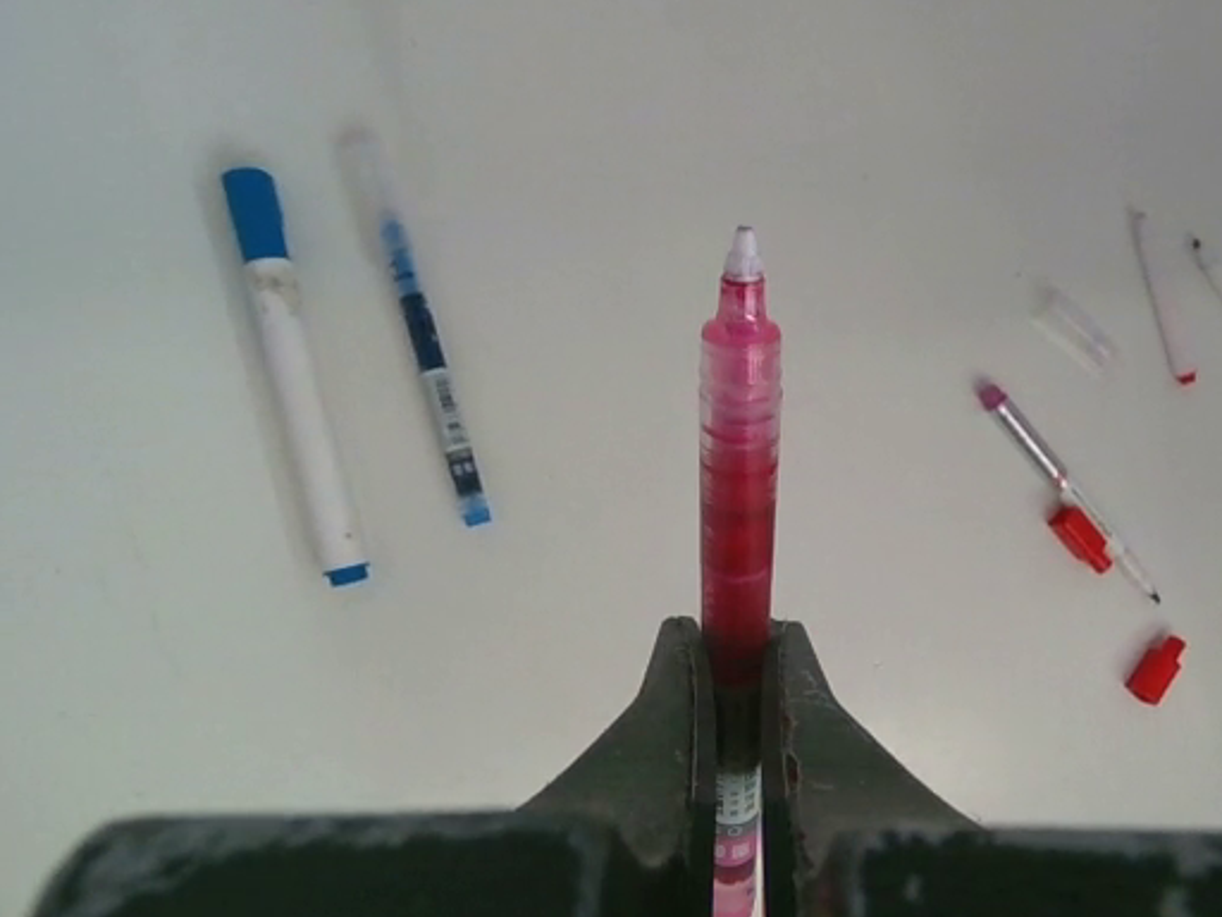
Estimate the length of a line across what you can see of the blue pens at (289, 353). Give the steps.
True span ~ 14.5 cm
Endpoints: (244, 167), (346, 584)
Span in the image = sqrt((346 - 244)**2 + (584 - 167)**2) = 429 px
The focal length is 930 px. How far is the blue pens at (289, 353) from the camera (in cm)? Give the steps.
Depth = focal length * true span / span in the image = 930 * 14.5 / 429 = 31.4 cm
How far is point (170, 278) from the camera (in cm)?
31.2
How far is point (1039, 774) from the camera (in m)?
0.423
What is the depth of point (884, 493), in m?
0.398
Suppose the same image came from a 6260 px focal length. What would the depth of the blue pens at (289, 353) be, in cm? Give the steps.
Depth = focal length * true span / span in the image = 6260 * 14.5 / 429 = 211.6 cm
